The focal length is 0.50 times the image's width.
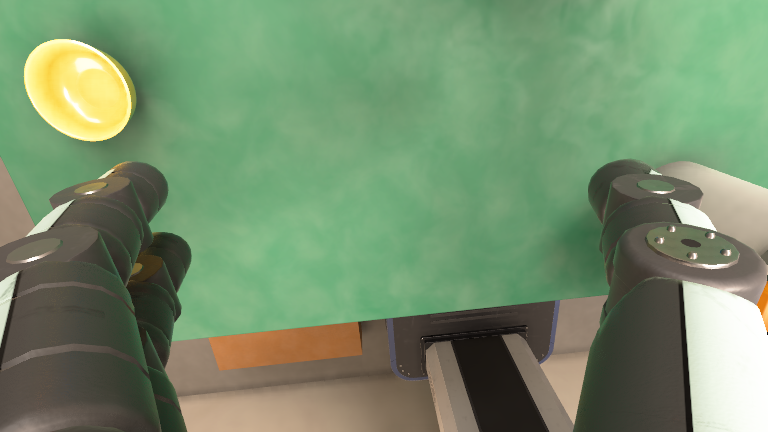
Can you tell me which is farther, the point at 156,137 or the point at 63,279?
the point at 156,137

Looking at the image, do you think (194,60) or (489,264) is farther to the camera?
(489,264)

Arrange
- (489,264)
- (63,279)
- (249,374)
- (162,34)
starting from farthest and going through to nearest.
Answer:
(249,374)
(489,264)
(162,34)
(63,279)

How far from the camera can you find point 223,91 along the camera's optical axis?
30.6cm

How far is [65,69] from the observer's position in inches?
11.14

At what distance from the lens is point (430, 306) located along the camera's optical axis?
16.02 inches

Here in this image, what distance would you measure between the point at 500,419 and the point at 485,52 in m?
0.813

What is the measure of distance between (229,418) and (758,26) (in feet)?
5.242

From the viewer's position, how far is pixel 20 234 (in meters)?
1.161

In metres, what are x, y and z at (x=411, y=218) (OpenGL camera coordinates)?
(0.026, -0.002, -0.363)

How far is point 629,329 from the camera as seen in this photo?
0.071 meters

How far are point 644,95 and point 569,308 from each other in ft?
4.146

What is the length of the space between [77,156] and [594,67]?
42.8 centimetres

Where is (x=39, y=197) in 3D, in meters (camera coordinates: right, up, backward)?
(-0.292, 0.016, -0.331)

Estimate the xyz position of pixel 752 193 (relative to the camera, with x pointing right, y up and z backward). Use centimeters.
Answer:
(27.1, 1.7, -28.7)

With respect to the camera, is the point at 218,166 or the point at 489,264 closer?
the point at 218,166

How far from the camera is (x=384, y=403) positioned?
1.372 m

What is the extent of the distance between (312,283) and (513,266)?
0.662 feet

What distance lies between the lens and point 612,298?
0.097 m

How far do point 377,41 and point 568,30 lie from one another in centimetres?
15.0

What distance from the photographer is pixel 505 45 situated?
0.307 m

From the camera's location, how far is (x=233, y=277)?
37.6cm

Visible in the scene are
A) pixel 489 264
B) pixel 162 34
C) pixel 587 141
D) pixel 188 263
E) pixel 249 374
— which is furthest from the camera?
pixel 249 374
